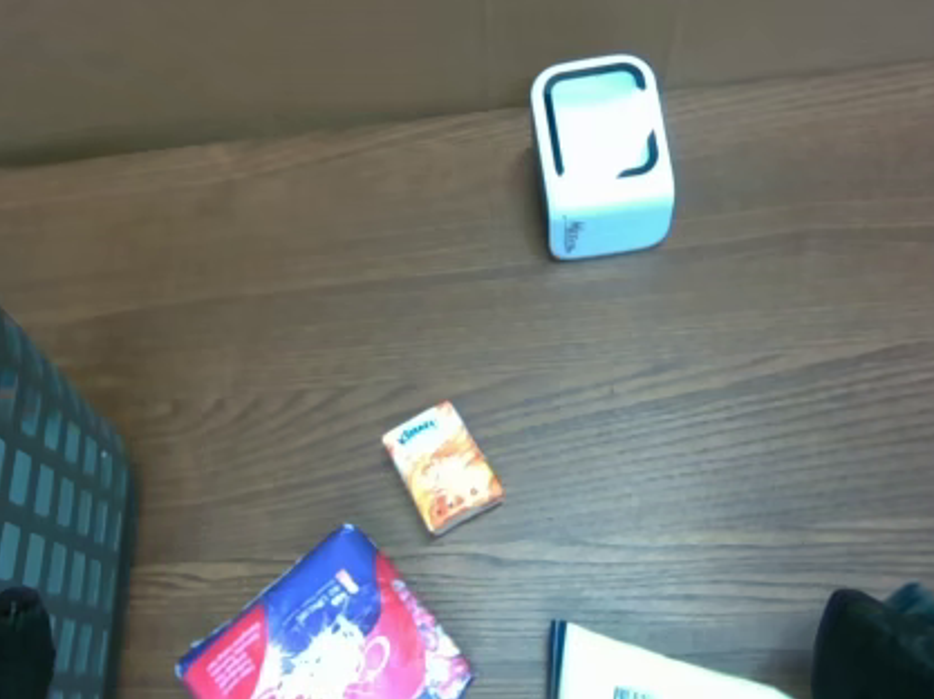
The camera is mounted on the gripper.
- L/R of the small orange packet w.r.t. gripper: right
- fingertip plane to the small orange packet (mm): 322
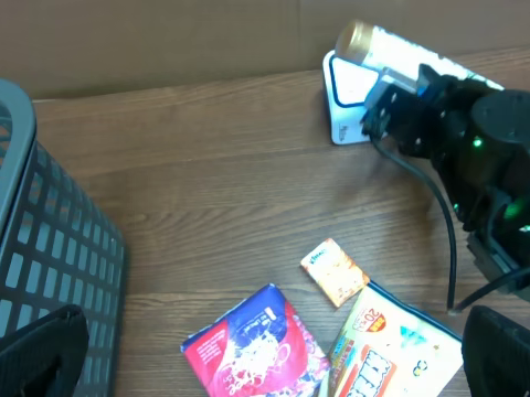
- L/R of the small orange packet w.r.t. gripper: right
- fingertip plane to the small orange packet (mm): 305
